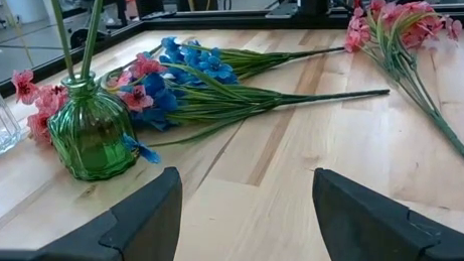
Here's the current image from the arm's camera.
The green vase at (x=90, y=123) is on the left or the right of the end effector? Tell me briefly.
From what I can see, left.
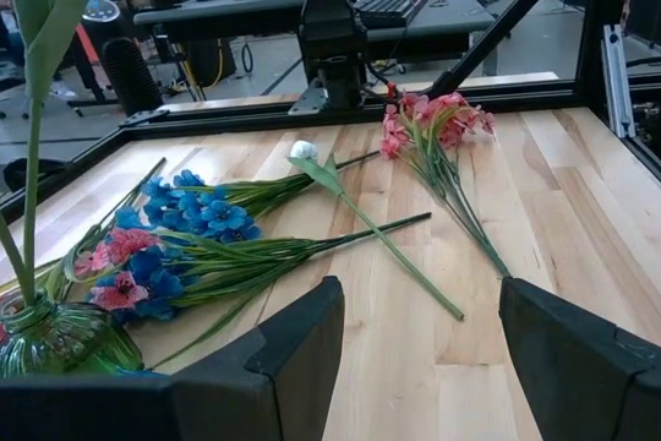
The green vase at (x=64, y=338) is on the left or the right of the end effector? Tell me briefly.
From what I can see, left.
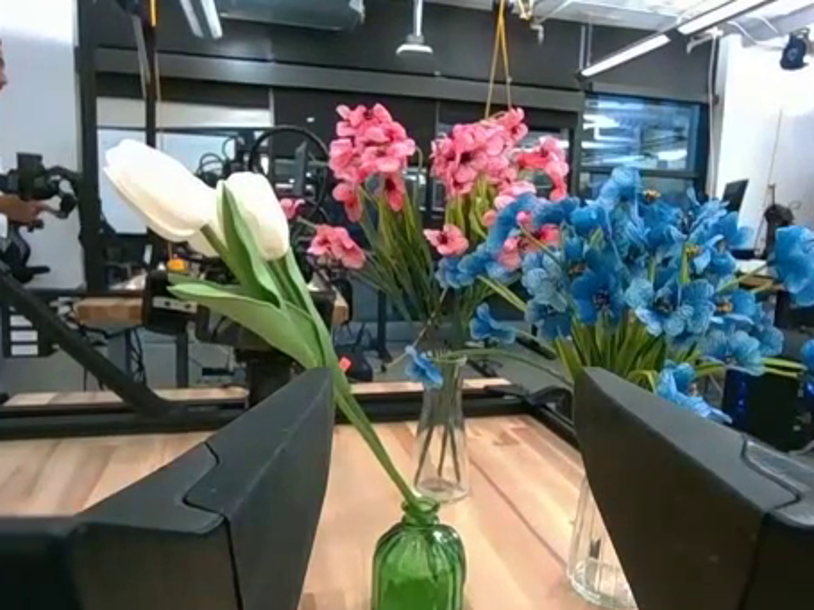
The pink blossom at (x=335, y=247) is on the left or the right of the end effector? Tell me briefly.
From what I can see, left.
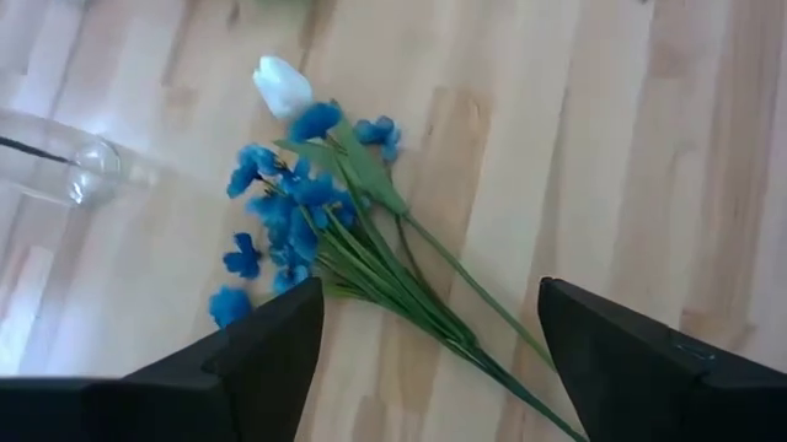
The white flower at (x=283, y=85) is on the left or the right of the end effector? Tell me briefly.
From what I can see, left.
